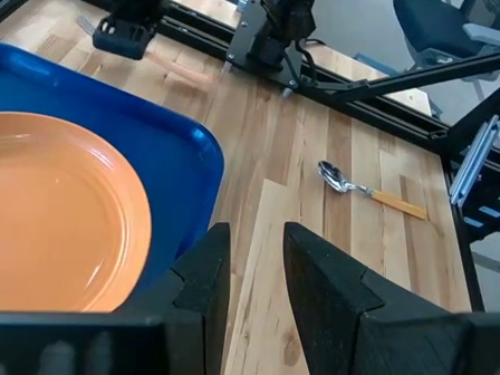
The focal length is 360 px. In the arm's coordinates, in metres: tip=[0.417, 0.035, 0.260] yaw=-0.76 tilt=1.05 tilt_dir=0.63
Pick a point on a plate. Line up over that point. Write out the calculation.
Plate: at (10, 219)
Going straight down, the gripper lands: below the image
Error right in the image ≈ -0.152 m
Error up in the image ≈ 0.129 m
Image right, in the arm's axes = (cos(yaw), sin(yaw)) = (cos(-0.76), sin(-0.76)) = (0.725, -0.689)
Image up, in the arm's axes = (-sin(yaw), cos(yaw)) = (0.689, 0.725)
Move = error right · image right + error up · image up = -0.152 · (0.725, -0.689) + 0.129 · (0.689, 0.725) = (-0.021, 0.198) m
New position = tip + move = (0.417, 0.035) + (-0.021, 0.198) = (0.396, 0.233) m
Length of the move = √((-0.021)² + 0.198²) = 0.199 m
Lined up before moving (within 0.02 m)? 0.199 ≥ 0.02, so no
